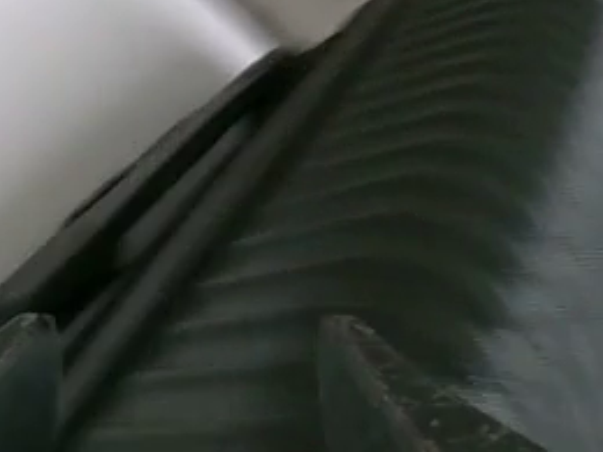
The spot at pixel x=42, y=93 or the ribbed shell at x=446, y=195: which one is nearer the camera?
the ribbed shell at x=446, y=195
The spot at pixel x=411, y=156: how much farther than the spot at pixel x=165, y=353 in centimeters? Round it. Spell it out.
five centimetres
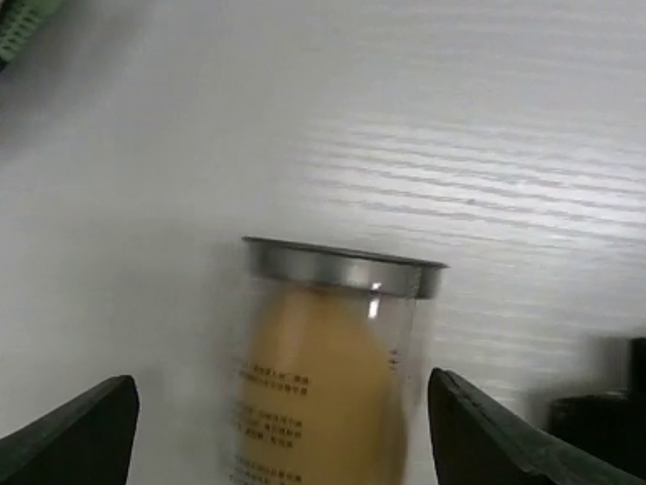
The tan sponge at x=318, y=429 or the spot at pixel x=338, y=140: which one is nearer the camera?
the tan sponge at x=318, y=429
